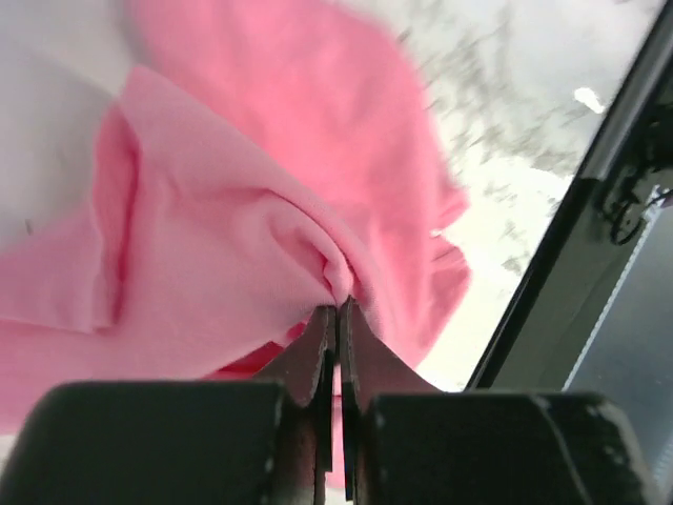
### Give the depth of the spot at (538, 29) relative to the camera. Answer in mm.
About 338 mm from the camera.

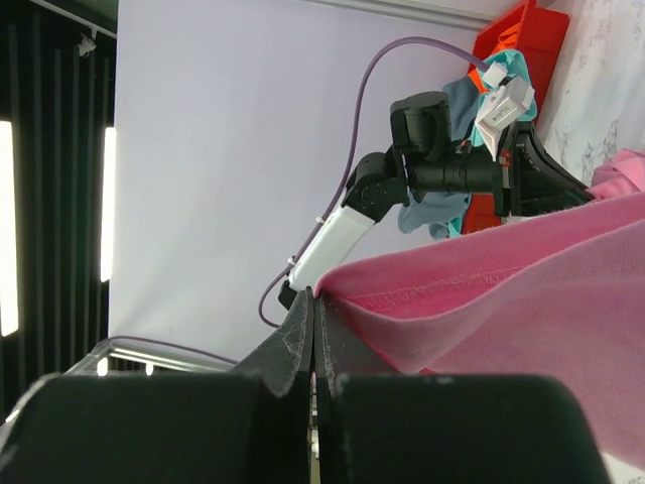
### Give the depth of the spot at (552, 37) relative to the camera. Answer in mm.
About 636 mm from the camera.

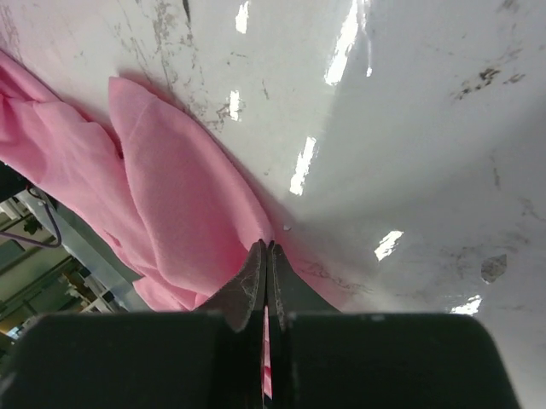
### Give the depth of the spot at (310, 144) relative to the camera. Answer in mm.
About 112 mm from the camera.

